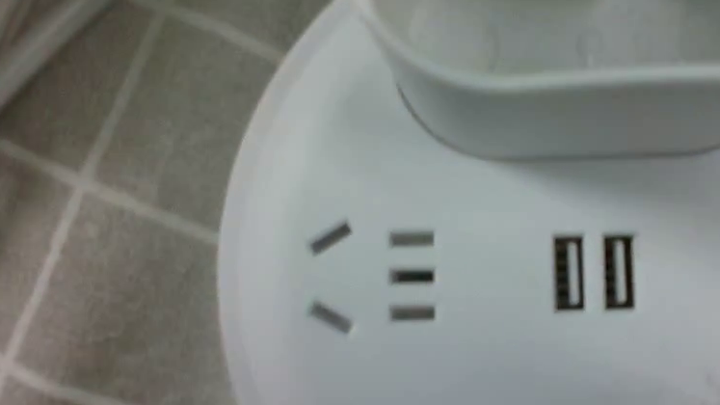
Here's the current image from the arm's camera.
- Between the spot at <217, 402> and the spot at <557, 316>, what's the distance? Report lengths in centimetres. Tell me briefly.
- The spot at <217, 402> and the spot at <557, 316> are 7.5 centimetres apart.
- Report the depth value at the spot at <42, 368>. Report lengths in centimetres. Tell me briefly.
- The spot at <42, 368> has a depth from the camera of 18.5 centimetres.
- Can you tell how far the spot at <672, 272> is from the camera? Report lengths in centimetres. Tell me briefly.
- The depth of the spot at <672, 272> is 14.4 centimetres.
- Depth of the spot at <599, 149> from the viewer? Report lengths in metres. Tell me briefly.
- Measured from the camera, the spot at <599, 149> is 0.139 metres away.
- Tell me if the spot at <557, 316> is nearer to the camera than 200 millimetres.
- Yes.
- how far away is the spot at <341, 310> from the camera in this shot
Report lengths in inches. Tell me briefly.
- From the viewpoint of this photo, the spot at <341, 310> is 5.9 inches away.
